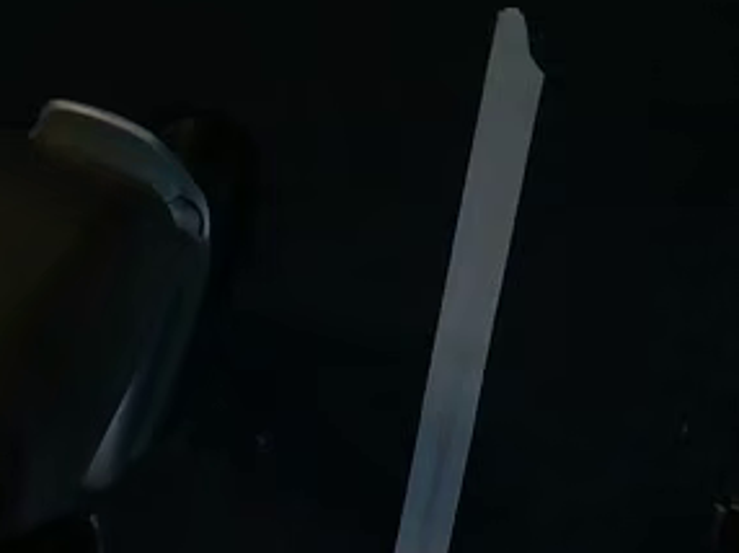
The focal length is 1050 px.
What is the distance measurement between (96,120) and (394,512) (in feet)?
1.331

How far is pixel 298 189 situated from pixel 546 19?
168 millimetres

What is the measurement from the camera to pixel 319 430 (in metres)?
0.612

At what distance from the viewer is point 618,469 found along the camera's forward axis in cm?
62.7

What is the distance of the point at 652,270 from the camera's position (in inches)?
24.29

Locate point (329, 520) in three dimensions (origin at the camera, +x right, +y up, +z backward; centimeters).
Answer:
(-2.4, -14.6, -61.5)

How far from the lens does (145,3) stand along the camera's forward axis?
586mm

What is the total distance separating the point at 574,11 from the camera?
0.603 meters

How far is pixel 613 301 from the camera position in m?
0.617

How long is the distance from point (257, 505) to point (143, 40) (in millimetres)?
275

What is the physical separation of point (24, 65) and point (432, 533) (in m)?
0.358

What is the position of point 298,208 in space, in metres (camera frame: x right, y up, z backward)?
(-0.041, 0.039, -0.600)

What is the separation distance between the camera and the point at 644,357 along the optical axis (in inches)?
24.48

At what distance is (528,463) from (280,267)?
18.8cm

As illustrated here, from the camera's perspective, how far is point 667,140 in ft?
2.007

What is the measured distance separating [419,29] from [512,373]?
0.204m

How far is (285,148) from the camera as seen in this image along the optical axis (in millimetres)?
597

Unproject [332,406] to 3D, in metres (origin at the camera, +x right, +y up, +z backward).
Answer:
(-0.023, -0.077, -0.612)
